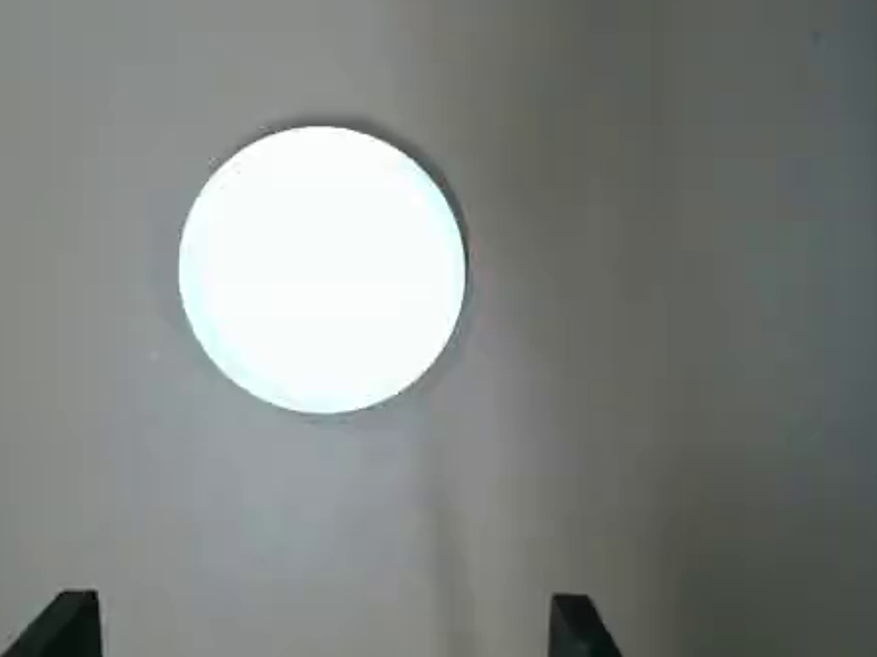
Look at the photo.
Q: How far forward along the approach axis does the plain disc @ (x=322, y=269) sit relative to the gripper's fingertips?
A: 14.0 in more.
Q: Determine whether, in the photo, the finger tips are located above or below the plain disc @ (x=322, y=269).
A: The finger tips appear below the plain disc @ (x=322, y=269) in the photo.
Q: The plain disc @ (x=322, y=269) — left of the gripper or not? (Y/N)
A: Y
